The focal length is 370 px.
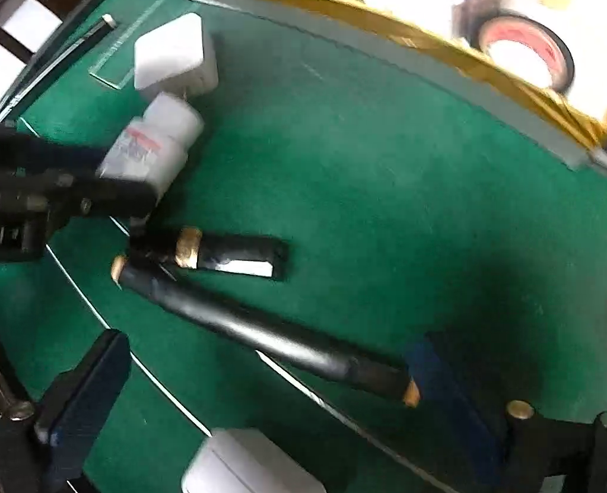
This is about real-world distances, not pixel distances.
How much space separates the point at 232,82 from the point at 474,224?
14.8cm

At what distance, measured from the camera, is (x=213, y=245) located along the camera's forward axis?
14.7 centimetres

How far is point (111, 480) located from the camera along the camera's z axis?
5.70 inches

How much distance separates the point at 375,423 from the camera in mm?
134

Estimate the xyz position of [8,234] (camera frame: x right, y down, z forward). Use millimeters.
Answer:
(-84, -2, 79)

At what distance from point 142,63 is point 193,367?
0.558ft

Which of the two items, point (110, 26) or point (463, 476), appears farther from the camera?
point (110, 26)

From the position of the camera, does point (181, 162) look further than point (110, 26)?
No

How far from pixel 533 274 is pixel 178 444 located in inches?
6.89

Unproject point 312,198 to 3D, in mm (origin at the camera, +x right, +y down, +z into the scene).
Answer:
(4, -21, 162)

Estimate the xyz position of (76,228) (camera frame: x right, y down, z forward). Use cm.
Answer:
(-13.5, -1.0, 18.7)

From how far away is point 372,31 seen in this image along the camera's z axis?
0.15 metres

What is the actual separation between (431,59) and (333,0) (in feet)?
0.17

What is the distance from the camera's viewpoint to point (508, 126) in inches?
5.93

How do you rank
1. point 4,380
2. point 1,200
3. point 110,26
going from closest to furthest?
point 1,200 → point 4,380 → point 110,26

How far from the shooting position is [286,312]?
0.498 ft

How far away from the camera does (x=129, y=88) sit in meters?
0.21

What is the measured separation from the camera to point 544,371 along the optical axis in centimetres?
12.4

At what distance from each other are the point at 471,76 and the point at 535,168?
5.3cm

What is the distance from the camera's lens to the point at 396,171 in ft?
0.52

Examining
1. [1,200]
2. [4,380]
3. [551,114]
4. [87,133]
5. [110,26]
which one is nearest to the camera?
[1,200]

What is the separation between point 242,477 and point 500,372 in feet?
0.35
